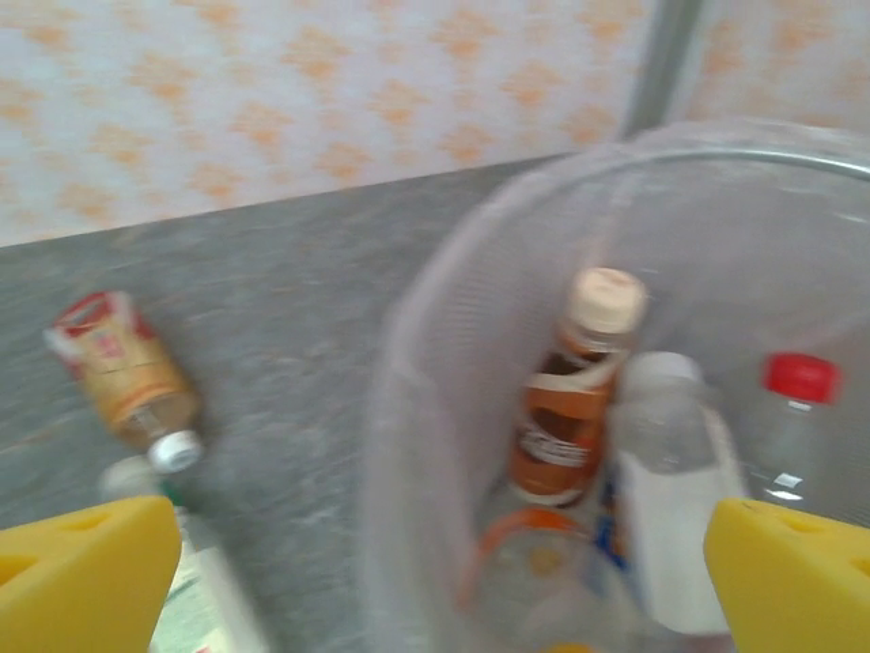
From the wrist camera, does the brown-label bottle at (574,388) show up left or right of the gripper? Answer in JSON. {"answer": "right"}
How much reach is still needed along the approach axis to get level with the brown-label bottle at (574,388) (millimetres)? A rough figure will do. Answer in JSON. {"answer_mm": 166}
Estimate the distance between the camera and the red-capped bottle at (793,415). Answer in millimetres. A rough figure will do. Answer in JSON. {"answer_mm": 274}
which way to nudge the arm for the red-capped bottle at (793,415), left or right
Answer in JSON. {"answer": "right"}
